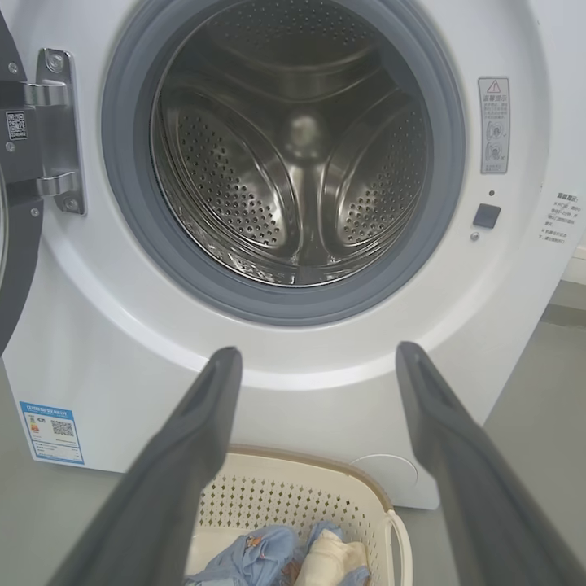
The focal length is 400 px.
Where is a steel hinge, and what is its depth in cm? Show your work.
Pixel: (45, 96)
Opposite edges: (8, 136), (75, 130)
Size in pixels = √((75 - 8)² + (136 - 130)²) = 67 px
Physical size ≈ 5.0 cm
Depth = focal length × physical size / size in pixels = 400 × 5.0 / 67 = 29.9 cm
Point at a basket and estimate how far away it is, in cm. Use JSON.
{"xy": [273, 489], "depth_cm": 50.8}
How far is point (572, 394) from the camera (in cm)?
92.2
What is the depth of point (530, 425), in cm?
80.8
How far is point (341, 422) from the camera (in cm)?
49.6
